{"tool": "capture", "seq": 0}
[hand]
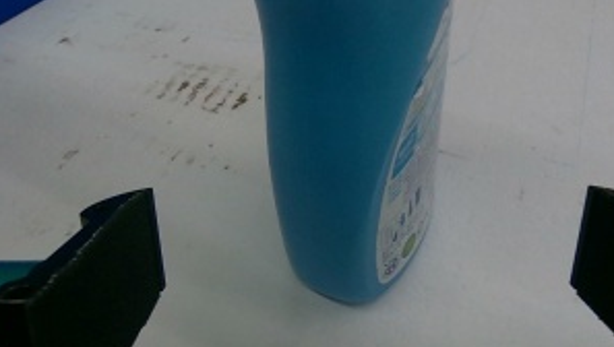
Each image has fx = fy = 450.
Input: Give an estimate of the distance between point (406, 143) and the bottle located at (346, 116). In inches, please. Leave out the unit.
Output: 1.0
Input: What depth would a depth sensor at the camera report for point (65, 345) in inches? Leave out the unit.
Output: 2.6
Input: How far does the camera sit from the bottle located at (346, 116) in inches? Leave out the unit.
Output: 4.8
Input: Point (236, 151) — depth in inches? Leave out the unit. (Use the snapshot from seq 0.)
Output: 9.8
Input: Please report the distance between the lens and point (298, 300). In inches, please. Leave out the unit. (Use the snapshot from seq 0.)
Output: 7.3
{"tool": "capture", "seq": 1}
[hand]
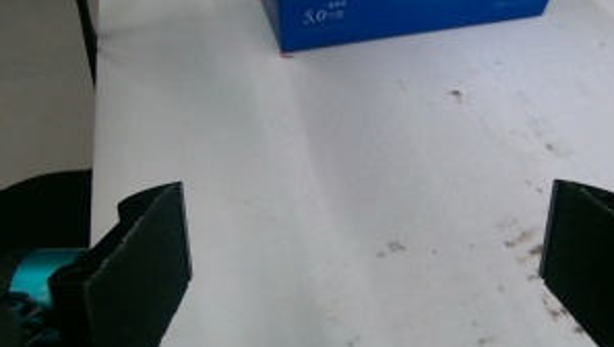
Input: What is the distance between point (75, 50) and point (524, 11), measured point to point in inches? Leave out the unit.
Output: 54.9
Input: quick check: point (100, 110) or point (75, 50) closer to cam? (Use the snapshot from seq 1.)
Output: point (100, 110)
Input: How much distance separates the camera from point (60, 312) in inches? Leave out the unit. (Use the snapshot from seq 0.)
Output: 2.5
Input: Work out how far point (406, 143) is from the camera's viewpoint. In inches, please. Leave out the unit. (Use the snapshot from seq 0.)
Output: 5.3
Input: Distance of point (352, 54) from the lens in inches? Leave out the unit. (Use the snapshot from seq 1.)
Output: 14.4
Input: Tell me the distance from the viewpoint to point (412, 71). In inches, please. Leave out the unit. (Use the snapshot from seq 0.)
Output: 4.6
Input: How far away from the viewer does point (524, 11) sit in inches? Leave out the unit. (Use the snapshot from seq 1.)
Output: 15.6
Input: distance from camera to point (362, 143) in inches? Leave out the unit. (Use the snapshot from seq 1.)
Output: 11.9
